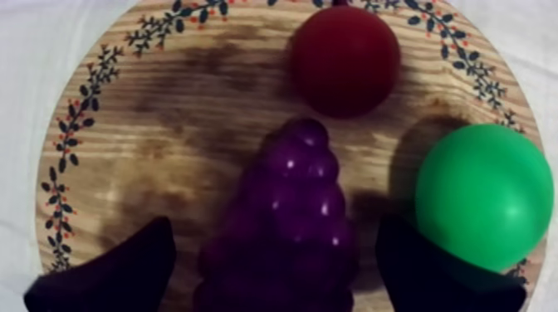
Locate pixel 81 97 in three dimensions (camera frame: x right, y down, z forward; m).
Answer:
(-0.113, -0.033, 0.150)

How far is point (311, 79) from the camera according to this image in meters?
0.123

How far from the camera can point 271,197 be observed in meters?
0.115

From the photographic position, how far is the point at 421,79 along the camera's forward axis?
0.490 ft

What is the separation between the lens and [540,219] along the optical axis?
9.5 centimetres

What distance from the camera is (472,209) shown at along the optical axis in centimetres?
10.2

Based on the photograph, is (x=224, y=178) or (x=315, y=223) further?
(x=224, y=178)

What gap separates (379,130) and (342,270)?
73mm

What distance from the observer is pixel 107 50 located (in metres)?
0.148

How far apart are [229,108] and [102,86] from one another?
2.86 inches

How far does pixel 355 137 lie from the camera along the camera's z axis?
0.508 ft

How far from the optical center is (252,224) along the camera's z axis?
113mm

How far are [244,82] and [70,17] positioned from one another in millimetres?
127

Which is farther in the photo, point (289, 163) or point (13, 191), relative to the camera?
point (13, 191)

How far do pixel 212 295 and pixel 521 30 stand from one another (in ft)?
0.743

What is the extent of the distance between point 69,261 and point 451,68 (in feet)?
0.780

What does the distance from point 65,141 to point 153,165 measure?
2.29 inches

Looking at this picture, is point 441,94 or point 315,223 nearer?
point 315,223

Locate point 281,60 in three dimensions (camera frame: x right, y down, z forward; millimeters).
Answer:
(-3, -47, 154)

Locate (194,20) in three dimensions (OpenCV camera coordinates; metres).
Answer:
(-0.047, -0.070, 0.149)

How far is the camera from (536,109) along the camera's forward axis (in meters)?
0.156
